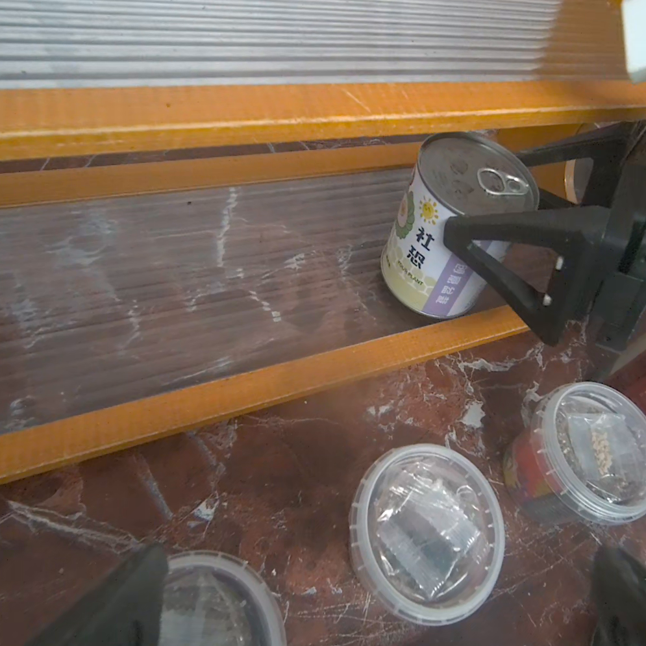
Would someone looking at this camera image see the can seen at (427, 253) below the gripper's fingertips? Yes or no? no
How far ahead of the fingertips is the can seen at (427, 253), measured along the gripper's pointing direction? ~19.7 cm
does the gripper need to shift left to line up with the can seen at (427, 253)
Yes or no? no
